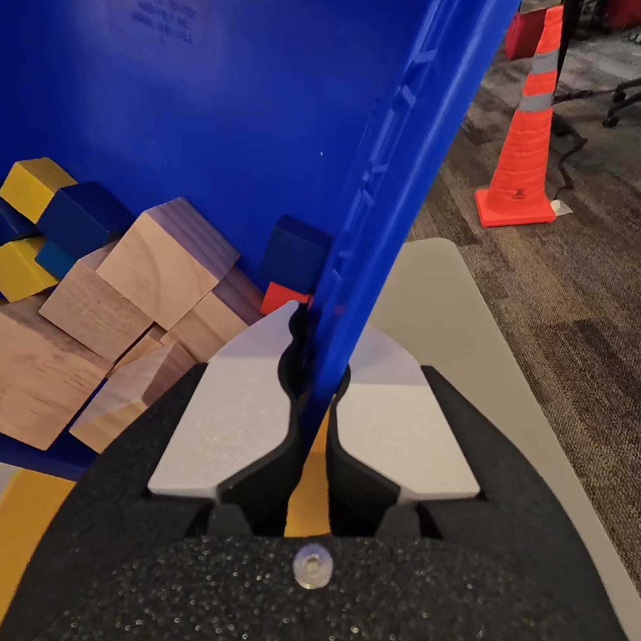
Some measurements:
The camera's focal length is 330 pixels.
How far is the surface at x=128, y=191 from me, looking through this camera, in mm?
167 millimetres
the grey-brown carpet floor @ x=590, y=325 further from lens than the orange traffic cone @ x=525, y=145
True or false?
false
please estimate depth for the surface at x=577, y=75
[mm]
2616 millimetres
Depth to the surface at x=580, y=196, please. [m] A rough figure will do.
1.60 metres
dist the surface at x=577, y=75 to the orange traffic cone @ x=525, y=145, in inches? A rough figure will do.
79 inches
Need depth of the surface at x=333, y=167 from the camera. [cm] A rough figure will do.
16 centimetres
